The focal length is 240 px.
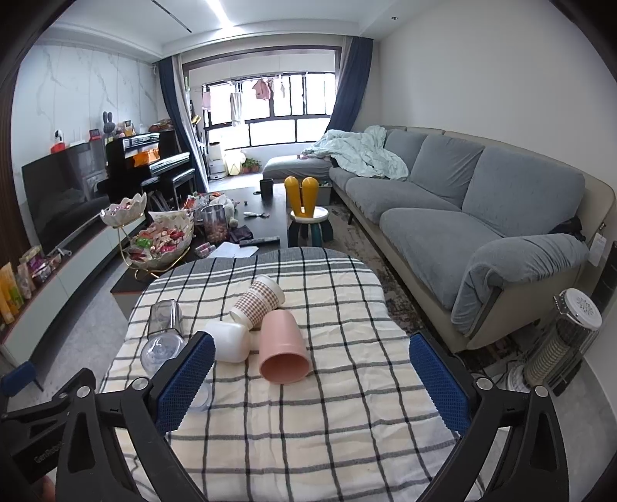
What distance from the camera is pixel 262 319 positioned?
0.412 metres

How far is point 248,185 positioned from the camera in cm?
334.8

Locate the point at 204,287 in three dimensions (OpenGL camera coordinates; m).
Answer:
(-0.252, -0.051, -0.515)

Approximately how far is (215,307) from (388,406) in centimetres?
37.3

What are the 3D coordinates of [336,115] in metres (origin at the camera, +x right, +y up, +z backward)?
(0.341, 2.068, -2.798)

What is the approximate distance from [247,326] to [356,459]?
253mm

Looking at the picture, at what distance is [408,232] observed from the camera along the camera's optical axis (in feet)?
3.149

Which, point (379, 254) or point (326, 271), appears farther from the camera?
point (379, 254)

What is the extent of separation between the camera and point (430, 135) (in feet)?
5.347

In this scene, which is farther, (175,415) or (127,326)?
(127,326)

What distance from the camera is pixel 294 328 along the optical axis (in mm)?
345

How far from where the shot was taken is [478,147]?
1.121 meters

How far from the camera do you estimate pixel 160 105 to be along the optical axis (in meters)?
2.363

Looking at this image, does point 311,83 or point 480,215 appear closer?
point 480,215

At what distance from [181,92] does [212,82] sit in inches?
37.79

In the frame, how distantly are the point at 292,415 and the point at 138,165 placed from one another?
259.3 cm

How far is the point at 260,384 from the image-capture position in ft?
1.044

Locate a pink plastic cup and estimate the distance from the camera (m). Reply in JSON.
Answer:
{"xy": [282, 351], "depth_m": 0.291}
